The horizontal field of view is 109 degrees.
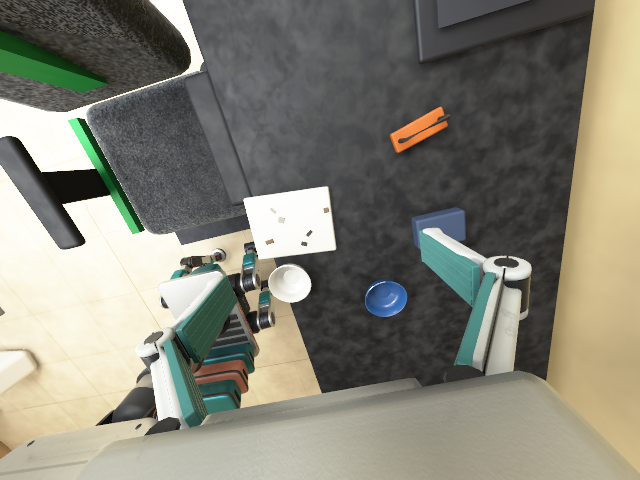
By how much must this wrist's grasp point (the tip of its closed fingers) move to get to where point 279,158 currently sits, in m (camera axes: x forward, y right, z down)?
(0.430, -0.109, -0.236)

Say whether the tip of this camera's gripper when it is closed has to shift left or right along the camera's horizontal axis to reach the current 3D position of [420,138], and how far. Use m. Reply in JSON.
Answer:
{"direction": "right", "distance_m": 0.246}

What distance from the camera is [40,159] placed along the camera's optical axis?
4.347ft

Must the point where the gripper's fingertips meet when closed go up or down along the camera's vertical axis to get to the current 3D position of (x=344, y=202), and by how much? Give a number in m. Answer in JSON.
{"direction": "up", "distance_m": 0.126}

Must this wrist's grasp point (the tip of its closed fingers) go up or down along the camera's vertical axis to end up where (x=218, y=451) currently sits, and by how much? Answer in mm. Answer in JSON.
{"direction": "down", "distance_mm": 20}

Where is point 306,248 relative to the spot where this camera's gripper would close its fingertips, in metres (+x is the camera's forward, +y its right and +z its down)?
(0.506, -0.043, 0.005)

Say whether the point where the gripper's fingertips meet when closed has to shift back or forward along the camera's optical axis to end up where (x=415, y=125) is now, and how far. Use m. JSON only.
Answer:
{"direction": "forward", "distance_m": 0.380}

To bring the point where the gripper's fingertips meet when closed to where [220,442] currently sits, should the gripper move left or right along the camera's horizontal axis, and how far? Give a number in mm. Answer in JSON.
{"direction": "left", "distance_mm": 22}

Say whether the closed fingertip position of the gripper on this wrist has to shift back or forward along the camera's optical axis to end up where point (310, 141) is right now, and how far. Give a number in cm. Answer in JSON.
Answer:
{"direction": "forward", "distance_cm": 41.5}

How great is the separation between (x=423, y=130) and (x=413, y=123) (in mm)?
44

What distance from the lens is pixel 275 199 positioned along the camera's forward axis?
24.68 inches

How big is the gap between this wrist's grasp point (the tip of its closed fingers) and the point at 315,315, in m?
0.65

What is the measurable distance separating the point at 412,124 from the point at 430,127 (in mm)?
48

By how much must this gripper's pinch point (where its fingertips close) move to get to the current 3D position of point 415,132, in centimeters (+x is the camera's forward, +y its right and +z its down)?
(38.5, 23.1, -28.4)

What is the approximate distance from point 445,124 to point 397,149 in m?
0.12

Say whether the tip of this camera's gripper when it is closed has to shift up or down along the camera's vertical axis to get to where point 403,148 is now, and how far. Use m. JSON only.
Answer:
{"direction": "up", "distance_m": 0.250}

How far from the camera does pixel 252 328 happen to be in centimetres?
108.7

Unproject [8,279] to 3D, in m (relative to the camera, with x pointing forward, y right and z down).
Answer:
(1.618, -2.216, 0.281)

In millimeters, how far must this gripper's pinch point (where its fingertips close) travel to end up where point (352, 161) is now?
494

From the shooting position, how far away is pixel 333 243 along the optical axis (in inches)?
26.37
